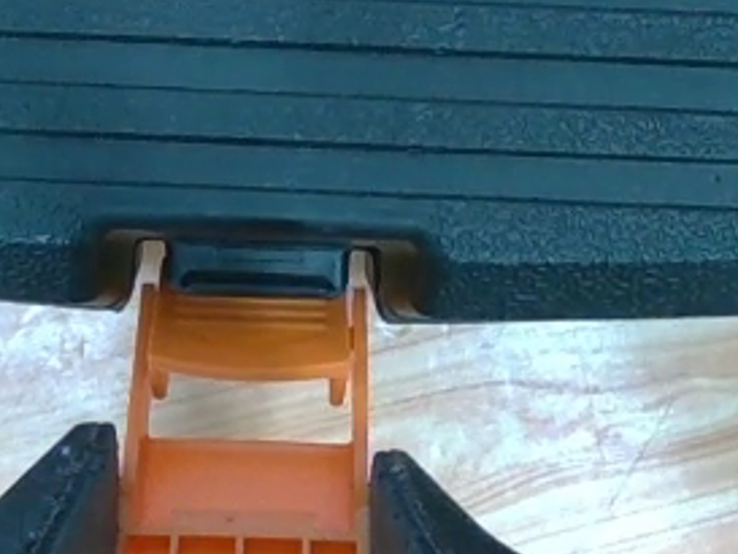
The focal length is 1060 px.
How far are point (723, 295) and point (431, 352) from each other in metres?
0.074

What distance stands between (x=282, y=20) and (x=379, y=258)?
1.26 inches

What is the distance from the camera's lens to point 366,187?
13.3cm

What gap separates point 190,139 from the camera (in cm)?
13.0

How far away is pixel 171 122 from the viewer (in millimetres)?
130

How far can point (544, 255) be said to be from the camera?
0.136 metres

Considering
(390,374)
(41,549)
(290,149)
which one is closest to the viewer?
(41,549)

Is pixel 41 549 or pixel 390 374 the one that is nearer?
pixel 41 549

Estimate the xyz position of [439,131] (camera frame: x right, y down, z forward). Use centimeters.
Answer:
(0.8, -1.8, 13.4)

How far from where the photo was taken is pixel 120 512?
0.139 m

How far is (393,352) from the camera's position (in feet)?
0.676

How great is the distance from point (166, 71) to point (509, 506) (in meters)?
0.120

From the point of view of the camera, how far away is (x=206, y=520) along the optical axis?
141 millimetres

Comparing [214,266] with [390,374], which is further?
[390,374]

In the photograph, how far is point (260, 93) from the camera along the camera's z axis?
131 millimetres

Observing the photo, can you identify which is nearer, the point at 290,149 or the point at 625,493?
the point at 290,149

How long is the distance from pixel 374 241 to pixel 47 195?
41mm

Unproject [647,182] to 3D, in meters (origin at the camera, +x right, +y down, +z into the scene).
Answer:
(0.034, -0.012, 0.138)

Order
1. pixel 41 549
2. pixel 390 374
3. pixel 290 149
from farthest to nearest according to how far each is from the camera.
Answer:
pixel 390 374
pixel 290 149
pixel 41 549

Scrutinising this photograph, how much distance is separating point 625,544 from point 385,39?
0.127m

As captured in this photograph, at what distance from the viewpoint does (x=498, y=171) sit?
0.135m

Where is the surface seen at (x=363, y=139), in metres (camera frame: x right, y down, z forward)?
(-0.001, -0.017, 0.133)
